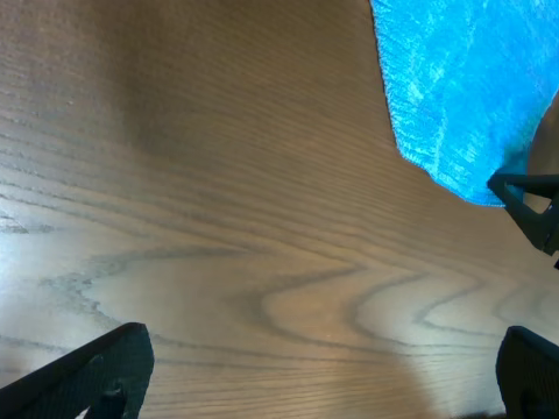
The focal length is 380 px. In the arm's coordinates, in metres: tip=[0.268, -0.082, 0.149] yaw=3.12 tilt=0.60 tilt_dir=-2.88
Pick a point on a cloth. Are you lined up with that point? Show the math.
Cloth: pixel (476, 54)
Where the gripper would land if it went straight down: (170, 198)
Gap right in the picture ≈ 0.261 m
Gap up in the picture ≈ 0.096 m
Picture right, in the arm's axes = (cos(yaw), sin(yaw)) = (cos(3.12), sin(3.12)) = (-1.000, 0.022)
Picture up, in the arm's axes = (-sin(yaw), cos(yaw)) = (-0.022, -1.000)
Move = gap right × picture right + gap up × picture up = 0.261 × (-1.000, 0.022) + 0.096 × (-0.022, -1.000) = (-0.263, -0.090) m
Goal = tip + move = (0.268, -0.082) + (-0.263, -0.090) = (0.005, -0.172) m
Distance to move = √((-0.263)² + (-0.090)²) = 0.278 m
Lined up (within 0.02 m)? 0.278 ≥ 0.02, so no
